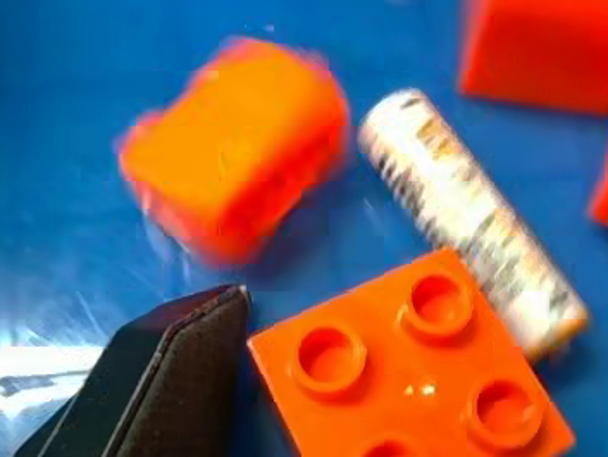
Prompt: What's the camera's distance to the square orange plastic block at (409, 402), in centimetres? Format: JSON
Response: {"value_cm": 8.5}

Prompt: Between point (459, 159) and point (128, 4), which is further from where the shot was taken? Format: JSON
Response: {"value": "point (128, 4)"}

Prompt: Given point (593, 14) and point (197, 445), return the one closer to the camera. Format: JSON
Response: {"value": "point (197, 445)"}

